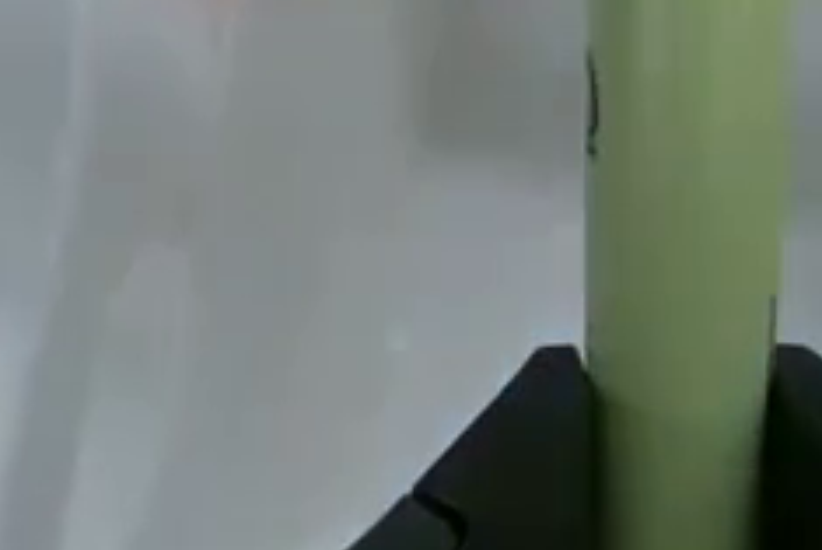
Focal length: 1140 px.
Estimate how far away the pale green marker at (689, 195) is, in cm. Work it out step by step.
Real size ≈ 1.5 cm
Endpoints: (589, 193), (781, 198)
Size in the image = sqrt((781 - 589)^2 + (198 - 193)^2) = 192 px
Depth = focal length * real size / size in the image = 1140 * 1.5 / 192 = 8.9 cm
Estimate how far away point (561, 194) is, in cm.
18.2
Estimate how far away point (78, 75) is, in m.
0.204
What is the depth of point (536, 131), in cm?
18.3
